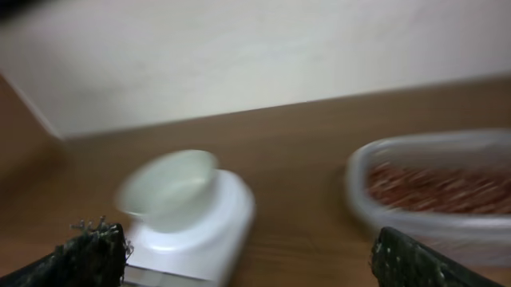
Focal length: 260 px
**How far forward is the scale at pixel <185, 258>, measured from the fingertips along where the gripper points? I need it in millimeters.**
134

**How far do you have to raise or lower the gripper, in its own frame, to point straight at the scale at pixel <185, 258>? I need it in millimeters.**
down by 163

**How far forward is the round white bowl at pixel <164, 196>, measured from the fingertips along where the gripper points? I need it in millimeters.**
227

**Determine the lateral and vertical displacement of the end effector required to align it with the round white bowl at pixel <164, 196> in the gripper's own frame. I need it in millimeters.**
left by 127, down by 148

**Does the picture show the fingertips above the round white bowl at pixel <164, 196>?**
no

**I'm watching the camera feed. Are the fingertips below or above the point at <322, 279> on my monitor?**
above

